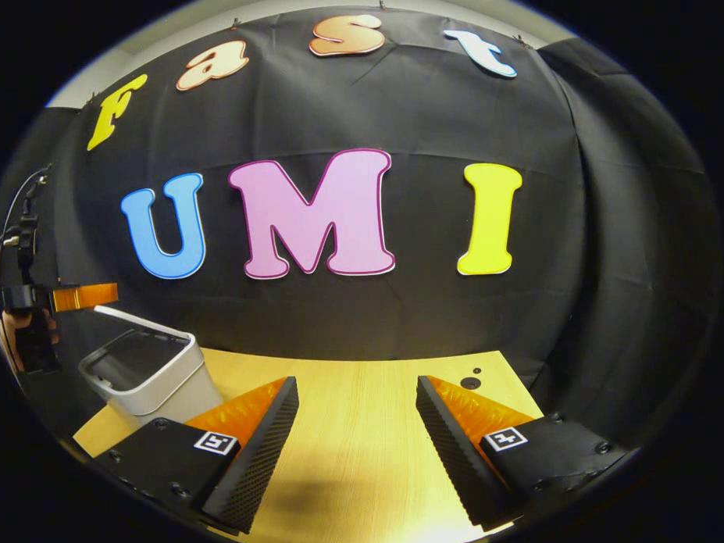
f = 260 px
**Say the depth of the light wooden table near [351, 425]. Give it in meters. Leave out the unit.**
0.478

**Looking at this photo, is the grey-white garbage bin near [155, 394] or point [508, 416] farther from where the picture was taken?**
grey-white garbage bin near [155, 394]

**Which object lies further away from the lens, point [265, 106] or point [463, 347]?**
point [463, 347]

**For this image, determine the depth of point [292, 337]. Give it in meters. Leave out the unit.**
0.676

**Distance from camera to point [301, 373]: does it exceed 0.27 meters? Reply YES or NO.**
YES

